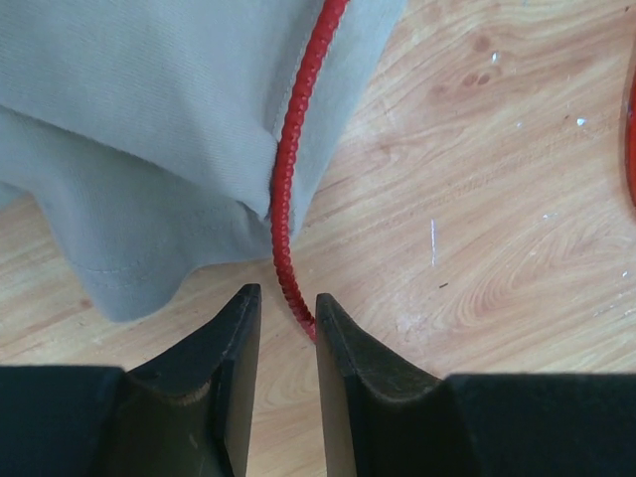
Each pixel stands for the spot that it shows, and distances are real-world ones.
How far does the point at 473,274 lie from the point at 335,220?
76 mm

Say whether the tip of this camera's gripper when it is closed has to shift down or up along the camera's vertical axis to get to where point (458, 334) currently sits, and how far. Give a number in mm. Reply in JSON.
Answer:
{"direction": "down", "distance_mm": 26}

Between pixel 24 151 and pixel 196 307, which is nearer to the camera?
pixel 24 151

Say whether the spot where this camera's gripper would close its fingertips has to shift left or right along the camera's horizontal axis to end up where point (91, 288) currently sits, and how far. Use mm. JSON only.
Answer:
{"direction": "left", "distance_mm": 54}

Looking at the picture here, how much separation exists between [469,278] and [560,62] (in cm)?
9.0

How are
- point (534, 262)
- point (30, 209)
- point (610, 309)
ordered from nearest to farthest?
point (30, 209)
point (534, 262)
point (610, 309)

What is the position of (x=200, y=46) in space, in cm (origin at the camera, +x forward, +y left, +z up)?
(9.2, 2.6, 4.2)

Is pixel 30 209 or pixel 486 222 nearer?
pixel 30 209

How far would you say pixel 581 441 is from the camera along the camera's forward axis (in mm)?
32

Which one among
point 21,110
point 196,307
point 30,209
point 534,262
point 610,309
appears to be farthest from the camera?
point 610,309

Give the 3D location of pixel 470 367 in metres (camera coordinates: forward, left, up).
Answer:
(0.226, -0.078, -0.066)

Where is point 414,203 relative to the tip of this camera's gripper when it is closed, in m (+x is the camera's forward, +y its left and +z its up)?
(0.014, -0.047, 0.033)

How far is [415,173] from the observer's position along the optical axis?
0.157m

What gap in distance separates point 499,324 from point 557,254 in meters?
0.042

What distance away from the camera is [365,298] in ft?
0.586

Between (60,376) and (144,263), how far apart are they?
0.090 metres

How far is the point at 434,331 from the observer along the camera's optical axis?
0.667ft

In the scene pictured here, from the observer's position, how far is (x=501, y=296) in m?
0.206

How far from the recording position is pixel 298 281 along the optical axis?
0.163 m

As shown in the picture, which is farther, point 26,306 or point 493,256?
point 493,256

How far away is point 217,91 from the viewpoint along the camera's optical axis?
0.322ft

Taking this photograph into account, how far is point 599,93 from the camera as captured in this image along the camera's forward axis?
166mm

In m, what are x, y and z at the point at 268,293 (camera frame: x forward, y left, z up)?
(0.161, 0.019, -0.021)

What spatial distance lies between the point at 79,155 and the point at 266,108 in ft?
0.162

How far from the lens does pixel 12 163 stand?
8.7 centimetres

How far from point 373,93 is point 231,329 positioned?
8.5 centimetres

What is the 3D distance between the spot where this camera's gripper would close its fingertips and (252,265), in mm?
17
